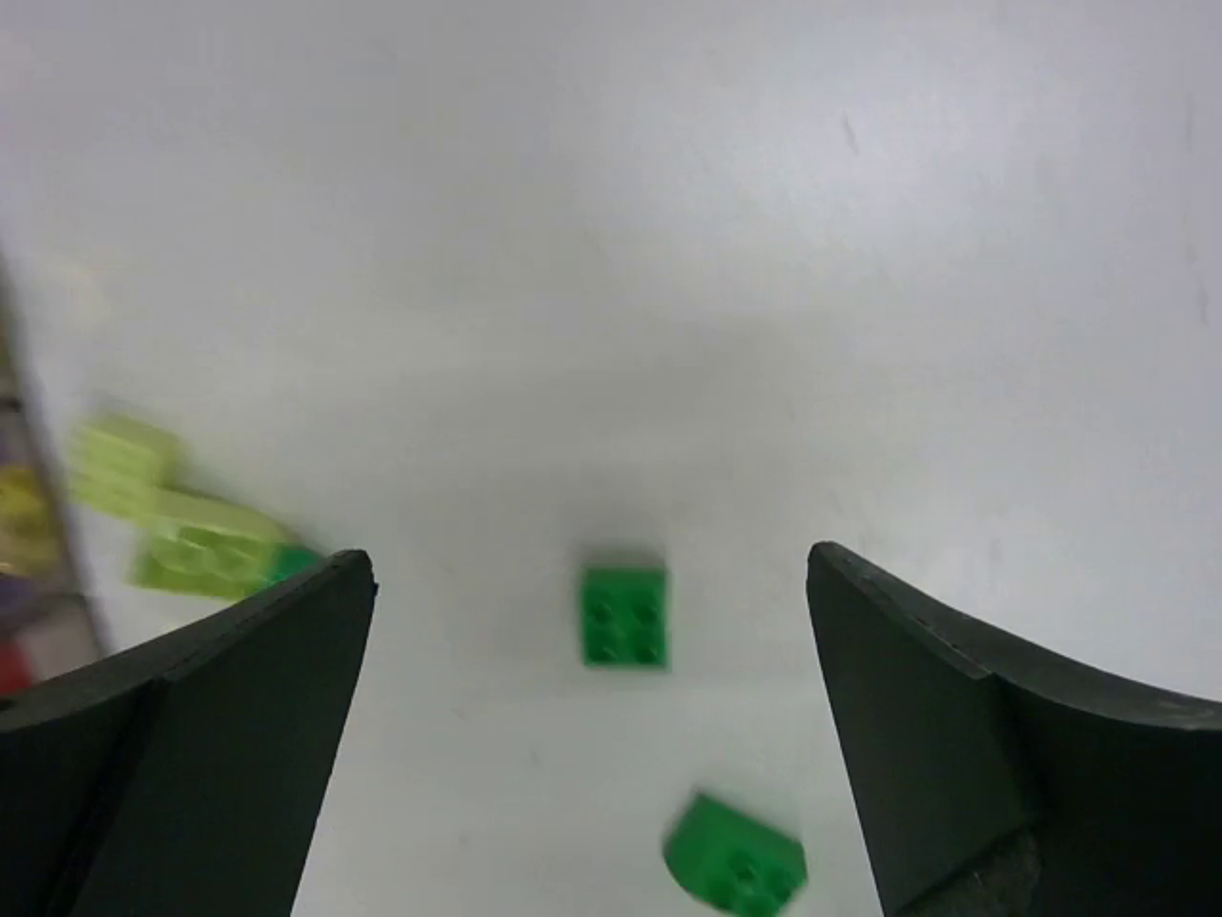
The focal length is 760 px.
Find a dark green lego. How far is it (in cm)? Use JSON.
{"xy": [621, 597], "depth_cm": 26.4}
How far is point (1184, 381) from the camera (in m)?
0.243
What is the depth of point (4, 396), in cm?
27.5
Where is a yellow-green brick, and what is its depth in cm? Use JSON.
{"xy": [121, 459], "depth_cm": 27.3}
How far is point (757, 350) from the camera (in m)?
0.256
